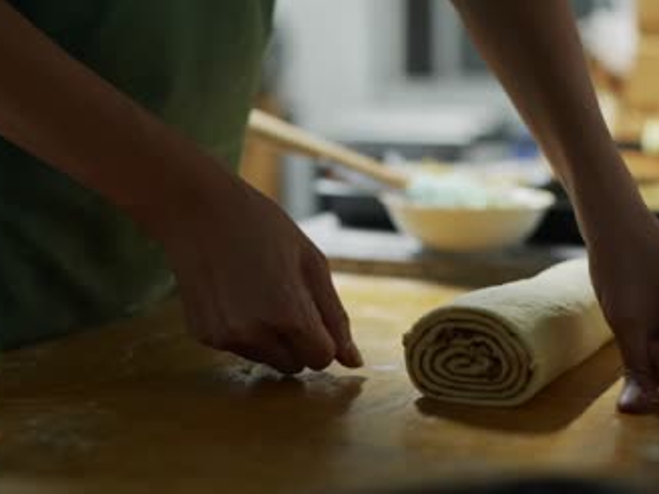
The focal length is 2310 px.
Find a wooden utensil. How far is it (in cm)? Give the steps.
Location: (320, 149)
Opposite edges: (250, 119), (406, 183)
Apparent size = √((406 − 250)² + (183 − 119)²) = 169 px
Actual size ≈ 17.2 cm
Distance from the camera = focal length × actual size / apparent size = 2310 × 17.2 / 169 = 235.1 cm
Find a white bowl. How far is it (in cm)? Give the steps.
Location: (471, 221)
Opposite edges: (394, 223), (541, 217)
Apparent size = √((541 − 394)² + (223 − 217)²) = 147 px
Actual size ≈ 14.4 cm
Distance from the camera = focal length × actual size / apparent size = 2310 × 14.4 / 147 = 226.3 cm
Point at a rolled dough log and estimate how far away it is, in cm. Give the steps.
Location: (507, 338)
Opposite edges: (408, 374), (597, 304)
Apparent size = √((597 − 408)² + (374 − 304)²) = 202 px
Actual size ≈ 14.8 cm
Distance from the camera = focal length × actual size / apparent size = 2310 × 14.8 / 202 = 169.2 cm
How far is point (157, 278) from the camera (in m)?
1.995
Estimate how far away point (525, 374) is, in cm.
166.1
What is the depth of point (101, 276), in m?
1.933
